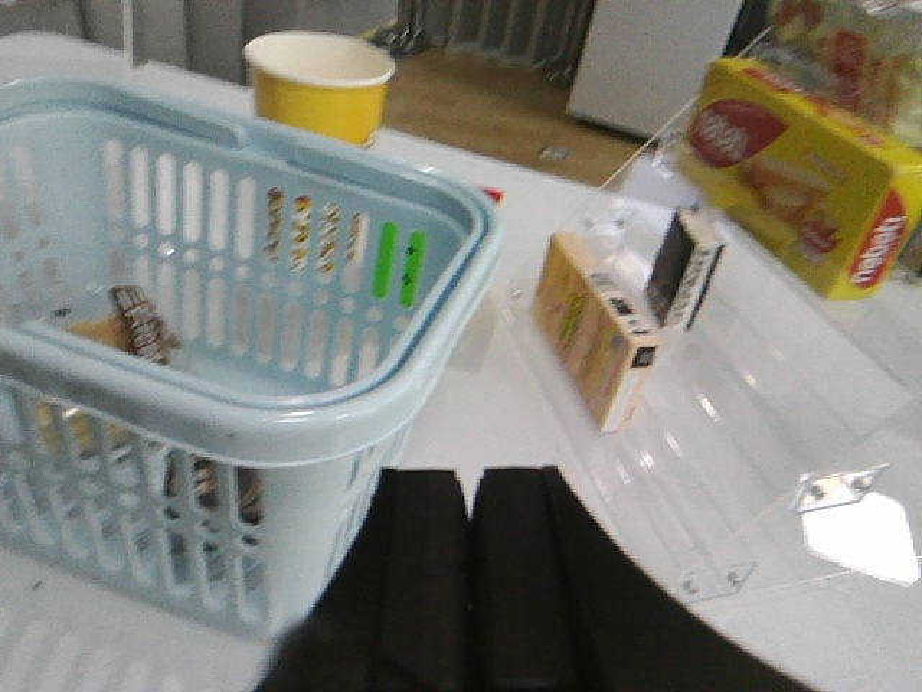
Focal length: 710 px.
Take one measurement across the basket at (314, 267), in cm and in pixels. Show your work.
Physical span: about 27.1 cm
Edges: (116, 587), (265, 121)
Span in pixels = sqrt((265 - 116)^2 + (587 - 121)^2) = 489 px
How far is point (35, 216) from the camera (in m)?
0.45
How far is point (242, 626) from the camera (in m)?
0.36
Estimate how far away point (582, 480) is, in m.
0.49
